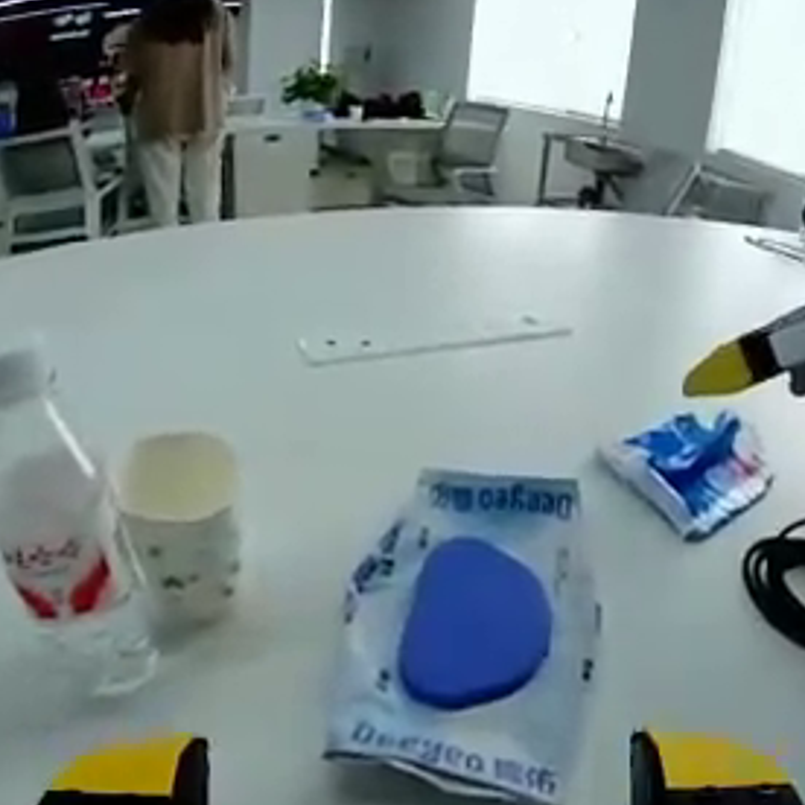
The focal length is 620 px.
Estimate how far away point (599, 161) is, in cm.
272.8
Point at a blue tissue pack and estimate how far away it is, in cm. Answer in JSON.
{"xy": [704, 473], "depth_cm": 42.7}
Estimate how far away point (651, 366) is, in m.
0.60
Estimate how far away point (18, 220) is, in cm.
208.1
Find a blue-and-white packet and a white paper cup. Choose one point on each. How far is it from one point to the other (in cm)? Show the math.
Blue-and-white packet: at (508, 751), depth ≈ 24.5 cm
White paper cup: at (179, 488), depth ≈ 26.8 cm
Difference across the image ≈ 18.7 cm
Depth difference = 26.8 - 24.5 = 2.3 cm
Distance = sqrt(difference across the image^2 + depth difference^2) = sqrt(18.7^2 + 2.3^2) = 18.8 cm
